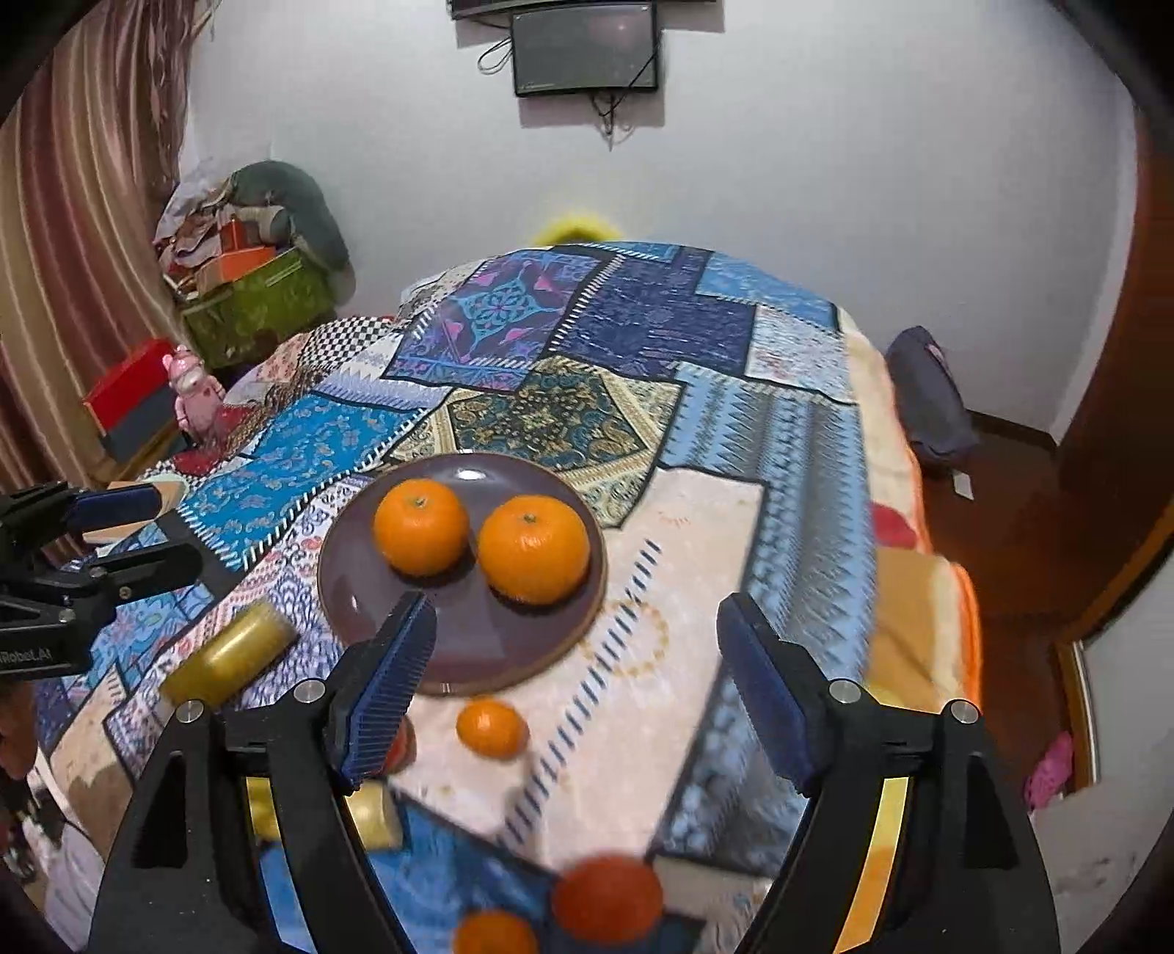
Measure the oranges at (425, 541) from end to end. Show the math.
True size ~ 6.5 cm
Opposite edges: (405, 480), (436, 575)
Size in pixels = sqrt((436 - 405)**2 + (575 - 480)**2) = 100 px
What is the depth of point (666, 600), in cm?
26.8
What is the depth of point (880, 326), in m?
1.179
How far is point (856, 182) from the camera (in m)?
0.889
